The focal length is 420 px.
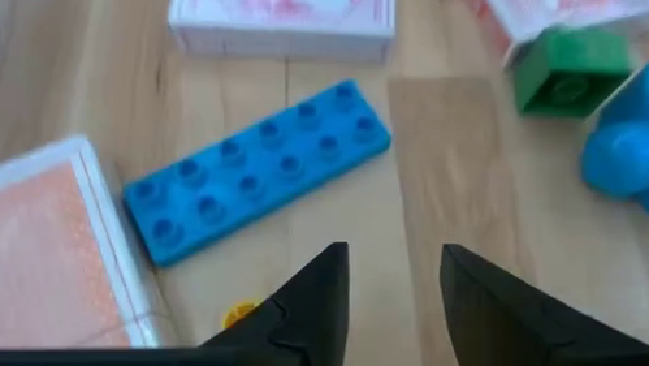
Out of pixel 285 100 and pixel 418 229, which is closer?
pixel 418 229

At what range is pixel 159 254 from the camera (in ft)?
0.478

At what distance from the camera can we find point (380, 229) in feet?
0.514

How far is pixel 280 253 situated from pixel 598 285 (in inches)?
4.66

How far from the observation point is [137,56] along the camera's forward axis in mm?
189

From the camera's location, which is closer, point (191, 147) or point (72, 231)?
point (72, 231)

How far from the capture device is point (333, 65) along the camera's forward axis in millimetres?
187

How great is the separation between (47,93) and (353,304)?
151mm

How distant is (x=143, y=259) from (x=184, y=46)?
0.093 metres

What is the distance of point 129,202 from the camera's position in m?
0.152

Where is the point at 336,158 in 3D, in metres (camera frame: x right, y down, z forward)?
(0.005, -0.009, 0.158)

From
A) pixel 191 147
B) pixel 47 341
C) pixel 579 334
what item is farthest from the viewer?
pixel 191 147

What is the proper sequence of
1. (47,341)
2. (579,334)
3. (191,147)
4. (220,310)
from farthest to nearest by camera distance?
(191,147) > (220,310) > (47,341) > (579,334)

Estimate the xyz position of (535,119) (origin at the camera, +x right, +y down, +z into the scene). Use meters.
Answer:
(0.091, -0.027, 0.174)

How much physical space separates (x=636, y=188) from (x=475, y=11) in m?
0.105

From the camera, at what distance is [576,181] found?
0.534 feet

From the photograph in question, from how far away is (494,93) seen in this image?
0.180 m

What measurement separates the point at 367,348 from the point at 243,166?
78 mm

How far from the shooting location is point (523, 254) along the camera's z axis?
0.152m

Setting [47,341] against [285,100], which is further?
[285,100]

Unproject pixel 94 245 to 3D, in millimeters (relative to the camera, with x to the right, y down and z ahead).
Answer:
(-72, 20, 138)

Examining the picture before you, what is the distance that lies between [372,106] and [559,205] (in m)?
0.086

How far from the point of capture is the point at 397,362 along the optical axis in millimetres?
139
